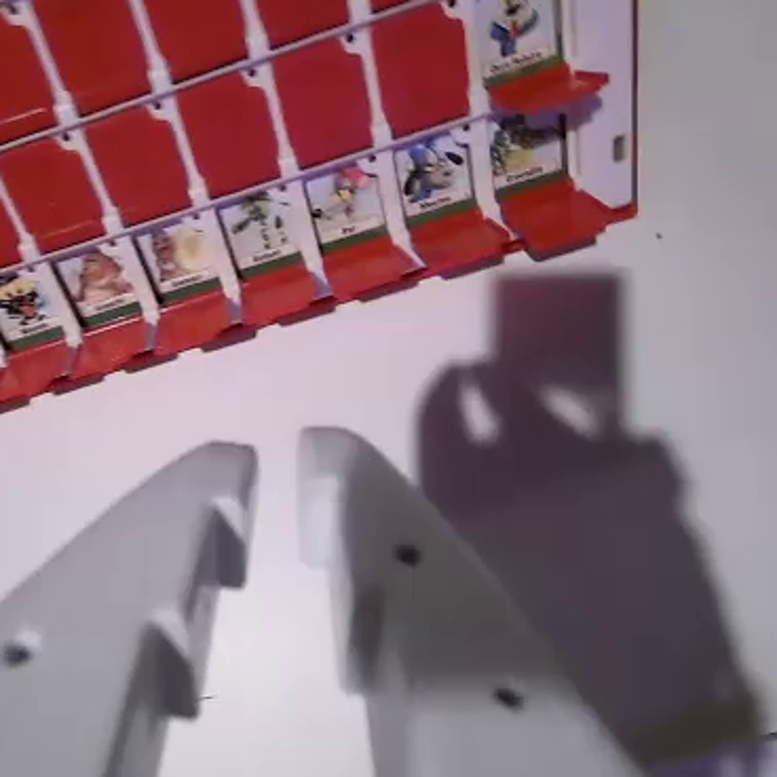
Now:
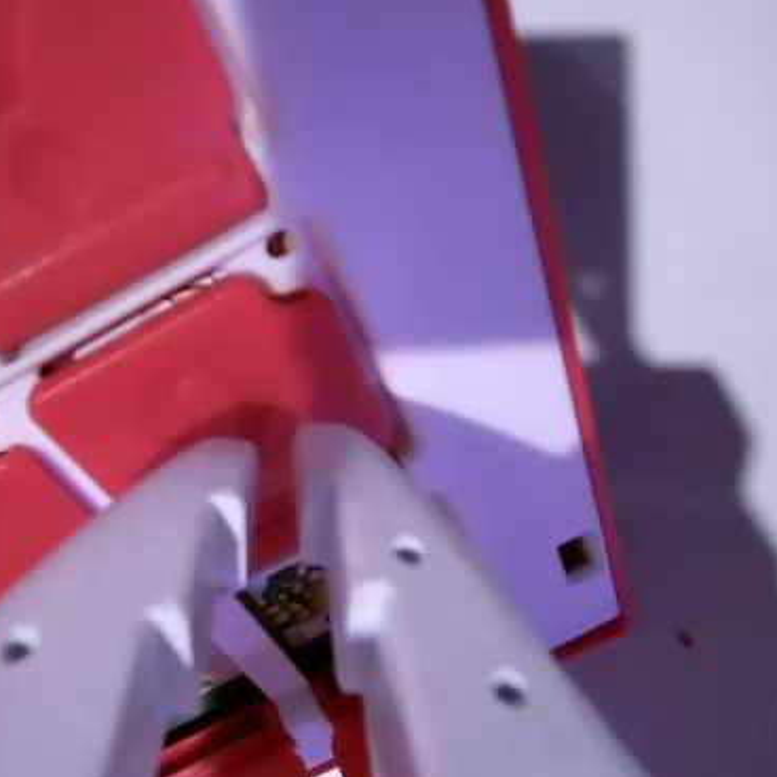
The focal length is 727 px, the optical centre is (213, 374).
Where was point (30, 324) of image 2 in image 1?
out of view
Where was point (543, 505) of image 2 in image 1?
[614, 113]
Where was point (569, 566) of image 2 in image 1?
[616, 161]
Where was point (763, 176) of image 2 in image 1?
[735, 50]
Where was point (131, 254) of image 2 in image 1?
out of view
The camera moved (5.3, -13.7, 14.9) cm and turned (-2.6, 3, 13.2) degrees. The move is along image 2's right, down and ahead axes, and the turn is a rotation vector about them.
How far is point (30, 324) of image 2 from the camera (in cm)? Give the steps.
In image 1: out of view, so can't triangulate
Depth ~ 5.9 cm
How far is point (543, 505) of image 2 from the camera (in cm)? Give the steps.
In image 1: (614, 113)
Lens distortion: small
Without the rotation = (614, 113) rotated by (2.6, -3, -13.2) degrees = (501, 2)
Disparity in y = 2 - 505 = -503 px
Pixels from centre = 2 - 374 = -372 px
Depth = (focal length * move down - pixels from centre * move ahead) / disparity = (727 * (-13.7) - (-372) * 14.9) / (-503) = (-9959.9 - (-5542.8)) / (-503) = -4417.1 / (-503) = 8.8 cm
